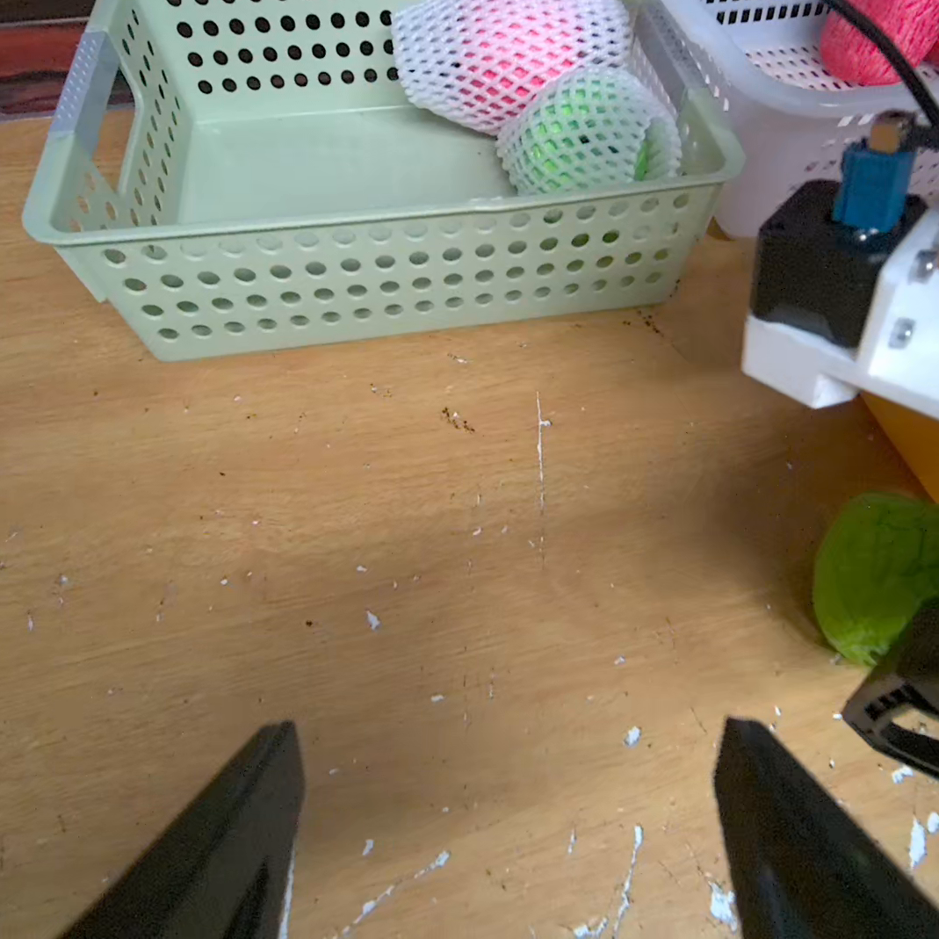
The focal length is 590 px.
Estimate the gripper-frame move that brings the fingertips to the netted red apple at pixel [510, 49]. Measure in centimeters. right by 0.7 centimeters, up by 11.0 centimeters, forward by 30.4 centimeters
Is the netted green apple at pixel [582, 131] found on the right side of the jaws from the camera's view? yes
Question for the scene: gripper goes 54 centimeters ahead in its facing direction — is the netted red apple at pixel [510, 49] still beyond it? no
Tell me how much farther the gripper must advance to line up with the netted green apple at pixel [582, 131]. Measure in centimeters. about 24.6 centimeters
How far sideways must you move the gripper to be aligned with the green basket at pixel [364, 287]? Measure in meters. left by 0.061 meters
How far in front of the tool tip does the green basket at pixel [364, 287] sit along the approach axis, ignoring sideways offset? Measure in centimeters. about 20.5 centimeters
